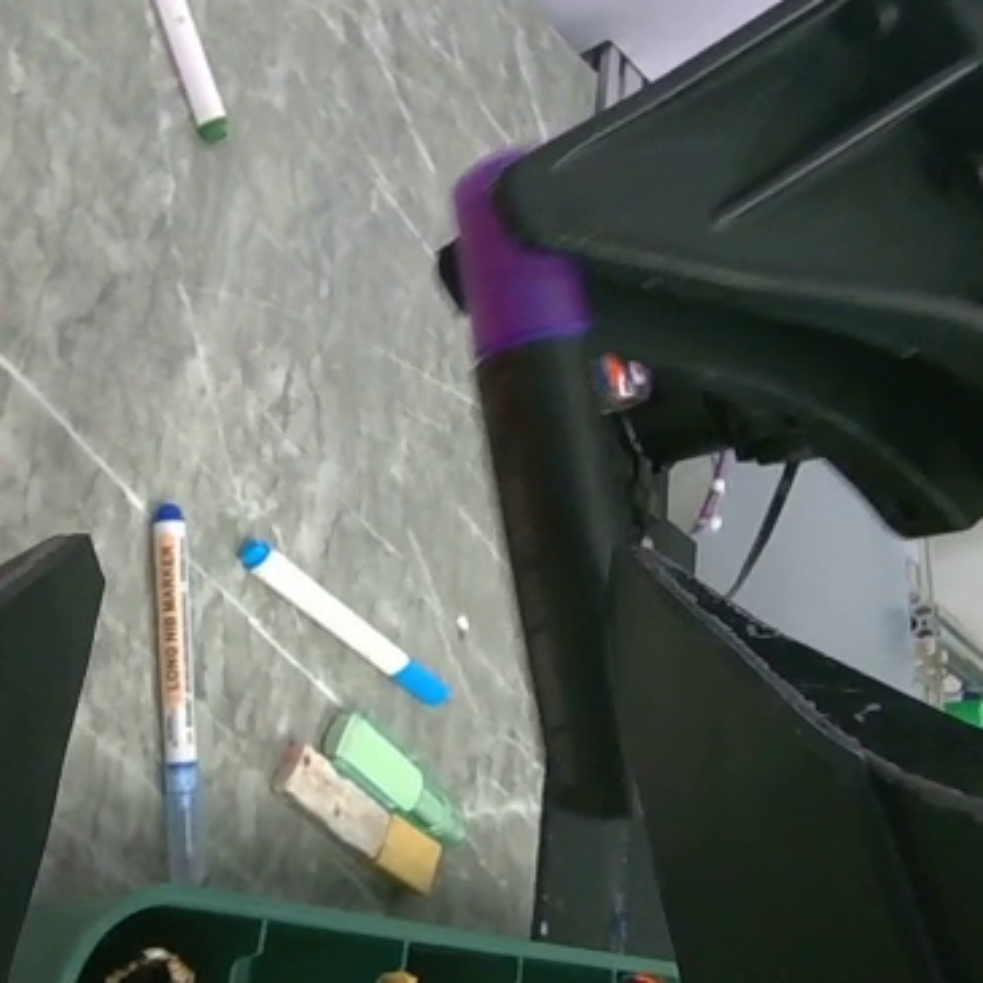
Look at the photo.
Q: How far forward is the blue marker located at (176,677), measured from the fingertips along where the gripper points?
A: Still 3.7in.
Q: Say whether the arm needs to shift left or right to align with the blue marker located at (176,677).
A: Left!
